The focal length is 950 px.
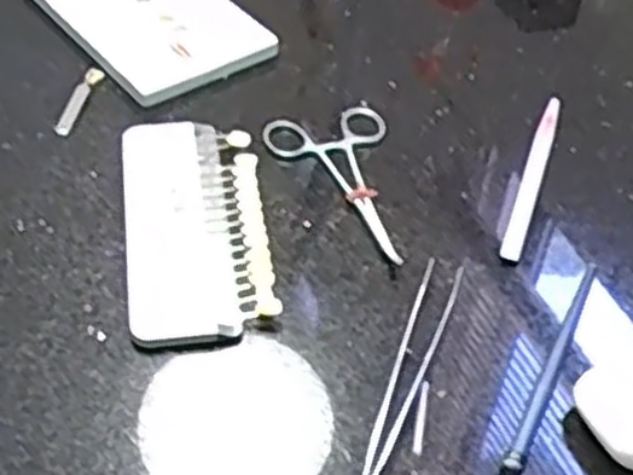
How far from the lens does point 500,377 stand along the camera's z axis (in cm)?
41.5

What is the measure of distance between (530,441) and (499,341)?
0.054 metres

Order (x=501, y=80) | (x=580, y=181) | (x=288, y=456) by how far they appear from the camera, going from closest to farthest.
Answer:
(x=580, y=181) → (x=501, y=80) → (x=288, y=456)

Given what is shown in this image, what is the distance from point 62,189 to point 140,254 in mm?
70

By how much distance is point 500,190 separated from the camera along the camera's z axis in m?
0.502

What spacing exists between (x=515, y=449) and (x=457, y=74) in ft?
0.867

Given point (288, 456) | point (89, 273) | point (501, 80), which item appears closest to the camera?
point (89, 273)

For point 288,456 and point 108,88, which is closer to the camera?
point 108,88

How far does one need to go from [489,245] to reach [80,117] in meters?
0.233

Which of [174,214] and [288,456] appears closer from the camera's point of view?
[174,214]

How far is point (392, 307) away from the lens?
440 millimetres

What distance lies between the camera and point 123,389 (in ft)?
1.320

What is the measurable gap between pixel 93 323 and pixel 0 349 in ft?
0.135

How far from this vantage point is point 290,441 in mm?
709

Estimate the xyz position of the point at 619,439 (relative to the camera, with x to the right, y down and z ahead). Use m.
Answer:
(0.122, 0.081, 0.377)

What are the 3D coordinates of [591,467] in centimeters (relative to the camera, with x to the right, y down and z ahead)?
(11.3, 9.5, 38.7)

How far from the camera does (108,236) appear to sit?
0.463 meters

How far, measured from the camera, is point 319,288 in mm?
445

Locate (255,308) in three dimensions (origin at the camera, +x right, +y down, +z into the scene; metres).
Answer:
(-0.028, 0.032, 0.428)

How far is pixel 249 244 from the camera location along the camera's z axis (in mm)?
455

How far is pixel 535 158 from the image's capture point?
521 mm

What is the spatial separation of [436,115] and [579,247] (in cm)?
12.2

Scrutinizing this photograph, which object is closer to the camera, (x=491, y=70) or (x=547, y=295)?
(x=547, y=295)
